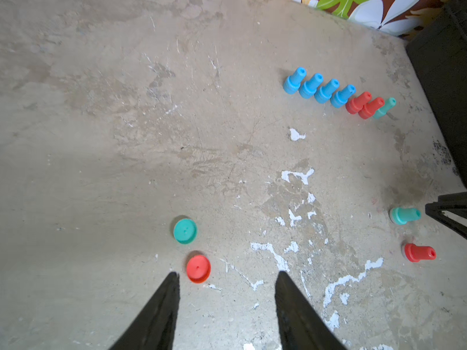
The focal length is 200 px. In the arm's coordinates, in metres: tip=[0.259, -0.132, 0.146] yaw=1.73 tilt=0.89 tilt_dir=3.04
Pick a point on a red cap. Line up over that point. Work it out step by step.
Red cap: pixel (198, 268)
Going straight down, the gripper lands at: (192, 268)
Offset right in the image ≈ 0.007 m
Offset up in the image ≈ 0.000 m
Image right, in the arm's axes = (cos(yaw), sin(yaw)) = (cos(1.73), sin(1.73)) = (-0.159, 0.987)
Image up, in the arm's axes = (-sin(yaw), cos(yaw)) = (-0.987, -0.159)
Move = offset right × image right + offset up × image up = 0.007 × (-0.159, 0.987) + 0.000 × (-0.987, -0.159) = (-0.001, 0.007) m
Target = tip + move = (0.259, -0.132) + (-0.001, 0.007) = (0.258, -0.125) m
Distance to move = √((-0.001)² + 0.007²) = 0.007 m
Already lined up (within 0.02 m)? 0.007 < 0.02, so yes
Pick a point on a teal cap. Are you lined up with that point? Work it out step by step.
Teal cap: pixel (184, 231)
Going straight down, the gripper lands at: (192, 268)
Offset right in the image ≈ -0.011 m
Offset up in the image ≈ 0.036 m
Image right, in the arm's axes = (cos(yaw), sin(yaw)) = (cos(1.73), sin(1.73)) = (-0.159, 0.987)
Image up, in the arm's axes = (-sin(yaw), cos(yaw)) = (-0.987, -0.159)
Move = offset right × image right + offset up × image up = -0.011 × (-0.159, 0.987) + 0.036 × (-0.987, -0.159) = (-0.034, -0.017) m
Target = tip + move = (0.259, -0.132) + (-0.034, -0.017) = (0.225, -0.149) m
Distance to move = √((-0.034)² + (-0.017)²) = 0.038 m
Lined up (within 0.02 m)? 0.038 ≥ 0.02, so no
